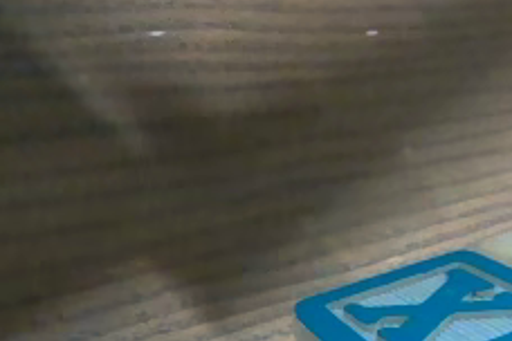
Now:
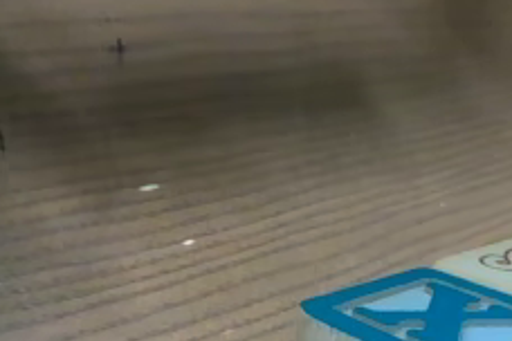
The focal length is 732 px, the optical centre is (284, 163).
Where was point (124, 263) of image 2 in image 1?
[302, 37]
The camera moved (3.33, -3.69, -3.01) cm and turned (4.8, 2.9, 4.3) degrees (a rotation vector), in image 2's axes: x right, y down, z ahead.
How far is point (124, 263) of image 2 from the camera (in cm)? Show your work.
In image 1: (302, 37)
Lens distortion: small
Without the rotation = (302, 37) rotated by (-4.8, -2.9, -4.3) degrees = (258, 100)
Disparity in y = 100 - 263 = -163 px
Pixels from centre = 100 - 163 = -63 px
Depth = (focal length × move down - pixels from centre × move ahead) / disparity = (732 × (-3.69) - (-63) × (-3.01)) / (-163) = (-2701.08 - 189.63) / (-163) = -2890.71 / (-163) = 17.7 cm
